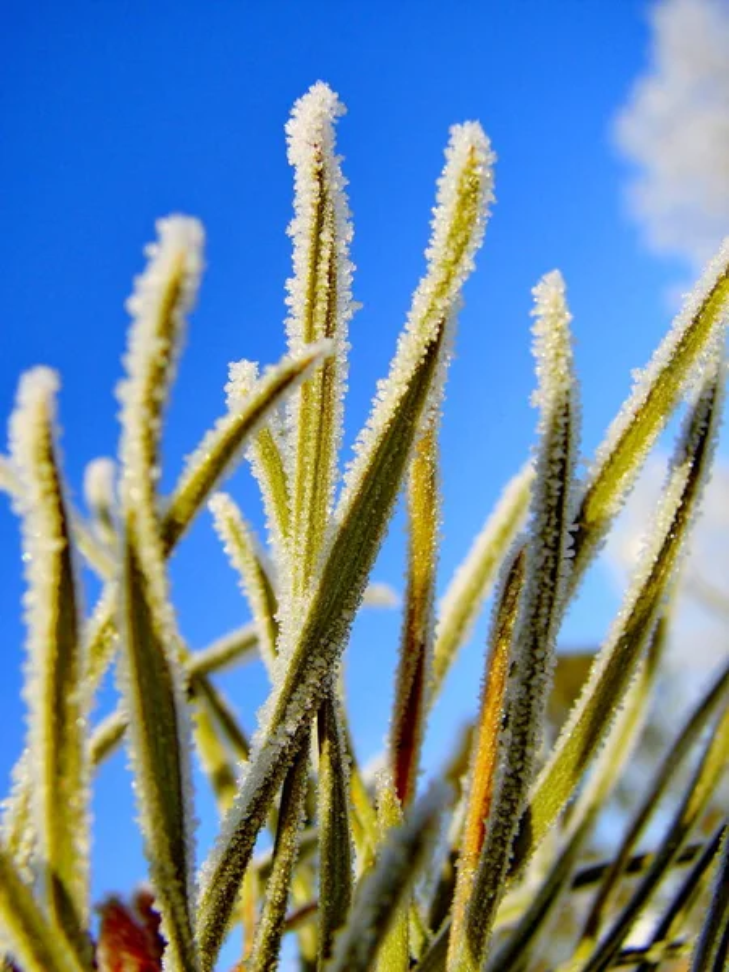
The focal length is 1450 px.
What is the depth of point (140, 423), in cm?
6.1
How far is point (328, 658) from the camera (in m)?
0.074
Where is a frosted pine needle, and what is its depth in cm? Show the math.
Pixel: (530, 608)
Endpoints: (477, 963), (559, 277)
Size in pixels = sqrt((559 - 477)^2 + (963 - 277)^2) = 691 px
Actual size ≈ 3.5 cm
Distance from the camera = focal length * actual size / size in pixels = 1450 * 3.5 / 691 = 7.3 cm
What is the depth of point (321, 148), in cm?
7.6
